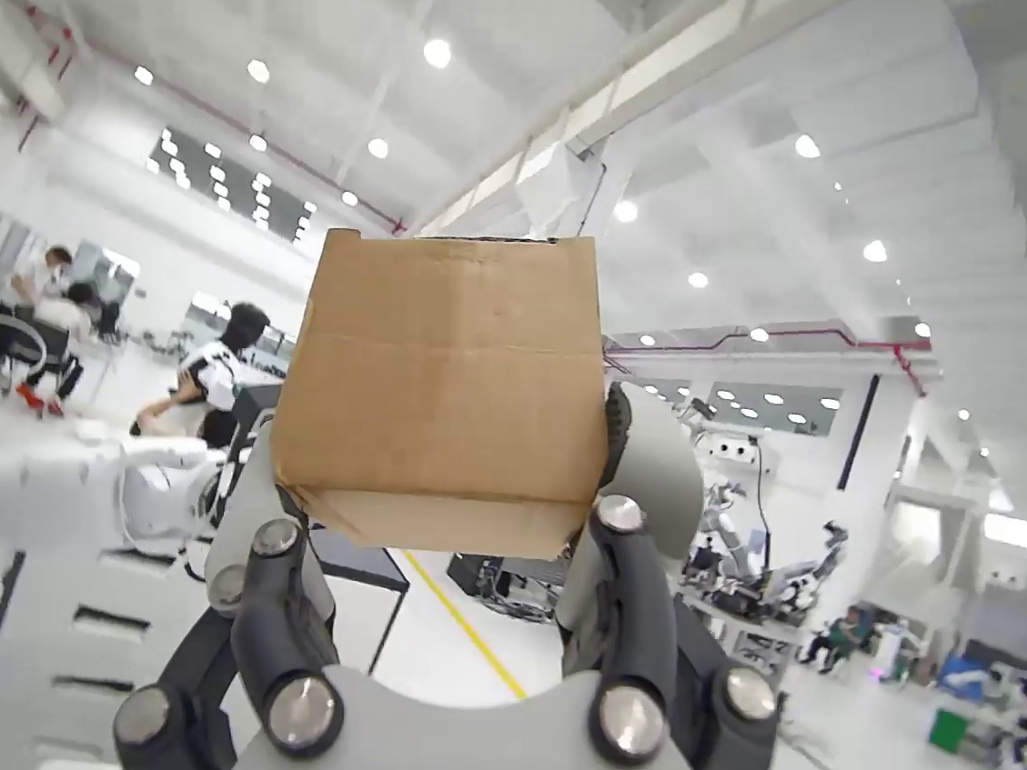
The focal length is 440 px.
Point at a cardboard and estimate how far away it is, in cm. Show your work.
Pixel: (442, 416)
Edges: (283, 388), (602, 399)
Size in the image = √((602 − 283)² + (399 − 388)²) = 319 px
True size ≈ 7.7 cm
Distance from the camera = focal length × true size / size in the image = 440 × 7.7 / 319 = 10.6 cm
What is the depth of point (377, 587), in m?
1.000
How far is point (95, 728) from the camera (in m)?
0.810
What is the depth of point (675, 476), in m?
0.089
